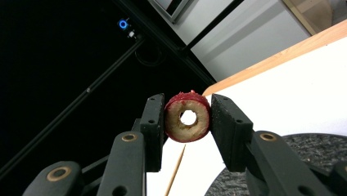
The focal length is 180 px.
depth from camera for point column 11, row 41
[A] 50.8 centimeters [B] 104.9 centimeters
[B] 104.9 centimeters
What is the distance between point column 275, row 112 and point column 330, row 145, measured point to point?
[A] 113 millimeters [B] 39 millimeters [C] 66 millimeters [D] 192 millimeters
[A] 113 millimeters
